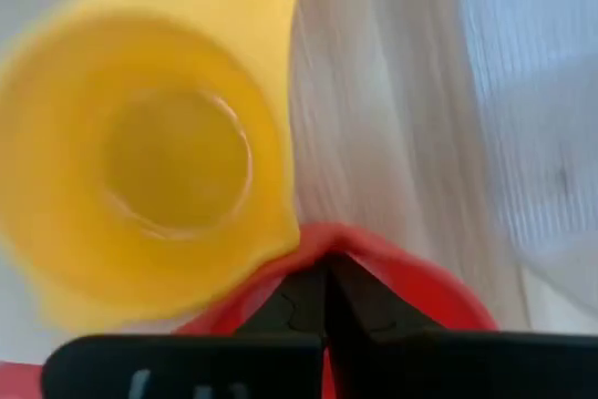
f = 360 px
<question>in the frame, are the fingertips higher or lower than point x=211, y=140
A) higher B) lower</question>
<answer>B) lower</answer>
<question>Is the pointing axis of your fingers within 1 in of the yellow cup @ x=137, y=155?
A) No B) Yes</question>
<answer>A) No</answer>
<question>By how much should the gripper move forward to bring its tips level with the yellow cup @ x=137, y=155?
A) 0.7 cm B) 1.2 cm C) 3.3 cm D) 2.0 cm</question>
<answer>C) 3.3 cm</answer>
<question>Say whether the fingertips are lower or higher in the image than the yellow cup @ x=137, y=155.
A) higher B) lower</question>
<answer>B) lower</answer>
